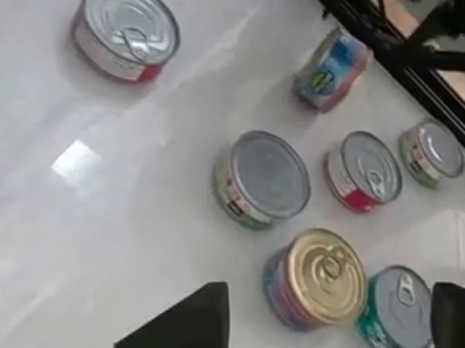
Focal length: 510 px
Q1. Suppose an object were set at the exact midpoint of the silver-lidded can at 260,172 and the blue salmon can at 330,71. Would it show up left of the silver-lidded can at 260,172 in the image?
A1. no

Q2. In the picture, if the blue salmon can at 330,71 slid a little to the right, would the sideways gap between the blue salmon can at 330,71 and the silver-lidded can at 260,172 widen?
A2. yes

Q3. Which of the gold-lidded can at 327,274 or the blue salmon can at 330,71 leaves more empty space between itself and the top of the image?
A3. the gold-lidded can

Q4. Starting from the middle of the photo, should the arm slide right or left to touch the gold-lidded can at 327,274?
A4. right

